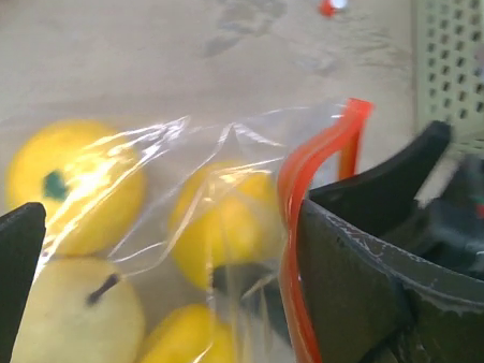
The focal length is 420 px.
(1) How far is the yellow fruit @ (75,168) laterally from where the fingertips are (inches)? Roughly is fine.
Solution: 2 in to the left.
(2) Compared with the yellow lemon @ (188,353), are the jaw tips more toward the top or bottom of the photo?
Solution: Top.
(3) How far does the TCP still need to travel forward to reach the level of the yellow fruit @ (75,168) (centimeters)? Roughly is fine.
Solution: 7 cm.
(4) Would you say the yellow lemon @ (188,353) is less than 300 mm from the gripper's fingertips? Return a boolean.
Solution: True
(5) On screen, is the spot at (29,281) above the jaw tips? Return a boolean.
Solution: False.
